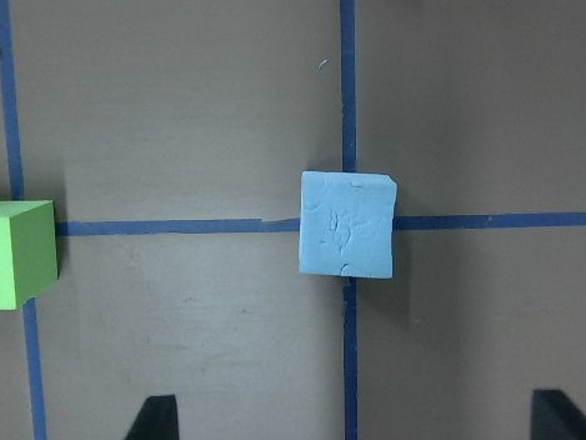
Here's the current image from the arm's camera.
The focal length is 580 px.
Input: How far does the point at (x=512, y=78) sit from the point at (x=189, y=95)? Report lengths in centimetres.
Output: 23 centimetres
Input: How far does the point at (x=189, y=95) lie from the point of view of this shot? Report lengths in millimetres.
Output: 405 millimetres
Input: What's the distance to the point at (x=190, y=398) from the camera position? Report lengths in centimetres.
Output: 45 centimetres
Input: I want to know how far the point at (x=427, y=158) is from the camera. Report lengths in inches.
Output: 16 inches
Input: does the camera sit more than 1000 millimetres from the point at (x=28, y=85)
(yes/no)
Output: no
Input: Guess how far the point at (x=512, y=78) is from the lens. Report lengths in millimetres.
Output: 394 millimetres
